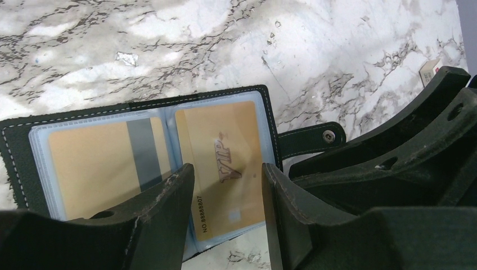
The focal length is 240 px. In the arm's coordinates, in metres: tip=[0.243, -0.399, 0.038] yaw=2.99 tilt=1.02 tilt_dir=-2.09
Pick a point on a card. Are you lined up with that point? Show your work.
Card: at (217, 129)
Spot straight below the gripper: (220, 167)
Offset right in the picture ≈ -0.002 m
Offset up in the picture ≈ 0.025 m
Picture right, in the arm's axes = (cos(yaw), sin(yaw)) = (cos(2.99), sin(2.99)) = (-0.989, 0.151)
Picture up, in the arm's axes = (-sin(yaw), cos(yaw)) = (-0.151, -0.989)
Move = offset right × picture right + offset up × picture up = -0.002 × (-0.989, 0.151) + 0.025 × (-0.151, -0.989) = (-0.002, -0.025) m
Goal = tip + move = (0.243, -0.399) + (-0.002, -0.025) = (0.241, -0.424) m
Distance to move = √((-0.002)² + (-0.025)²) = 0.025 m
Lined up (within 0.02 m)? 0.025 ≥ 0.02, so no
